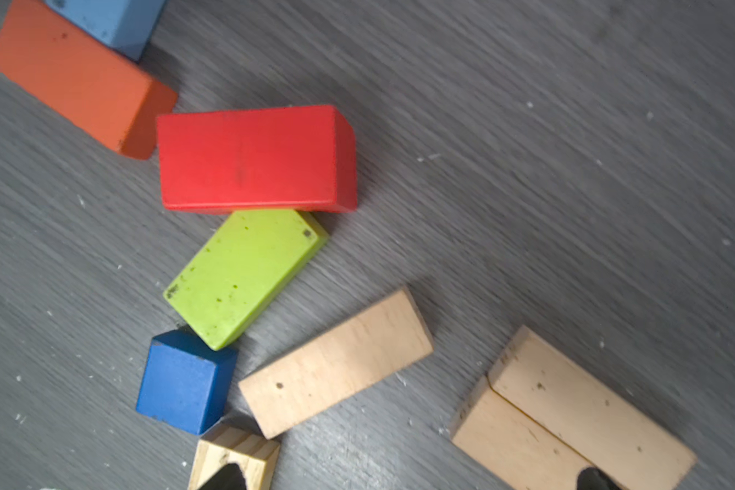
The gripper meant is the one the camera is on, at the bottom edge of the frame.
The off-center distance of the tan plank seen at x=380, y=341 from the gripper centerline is 1.1 centimetres to the left.
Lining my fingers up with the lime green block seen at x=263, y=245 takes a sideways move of 5.4 centimetres to the left.
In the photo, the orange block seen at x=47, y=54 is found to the left of the gripper.
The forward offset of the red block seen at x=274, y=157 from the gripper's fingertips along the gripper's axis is 6.1 centimetres.
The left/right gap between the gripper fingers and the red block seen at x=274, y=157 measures 4.4 centimetres to the left.
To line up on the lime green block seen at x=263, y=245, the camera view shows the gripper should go up.
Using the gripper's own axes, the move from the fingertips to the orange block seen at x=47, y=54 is 13.4 centimetres to the left, 9.4 centimetres up and 9.6 centimetres forward.
